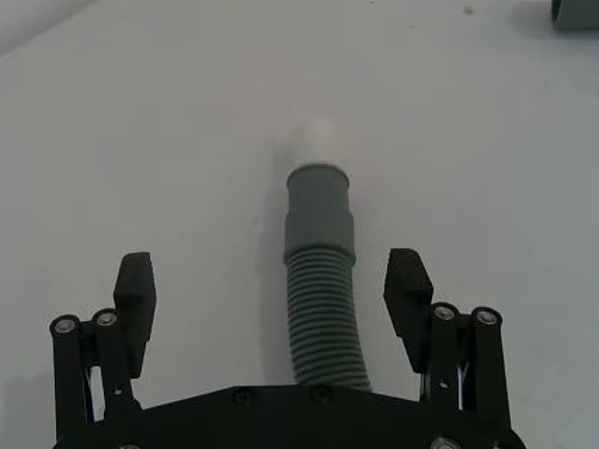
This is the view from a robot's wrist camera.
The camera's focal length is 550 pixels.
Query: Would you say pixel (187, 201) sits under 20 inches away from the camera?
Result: Yes
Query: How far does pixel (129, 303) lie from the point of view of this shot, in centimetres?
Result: 14.8 centimetres
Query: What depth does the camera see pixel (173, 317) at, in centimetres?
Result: 20.4 centimetres
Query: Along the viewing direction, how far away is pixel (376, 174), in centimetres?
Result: 23.2 centimetres
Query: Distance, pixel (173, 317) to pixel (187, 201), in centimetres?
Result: 5.1 centimetres
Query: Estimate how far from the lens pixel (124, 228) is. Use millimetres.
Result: 223 millimetres
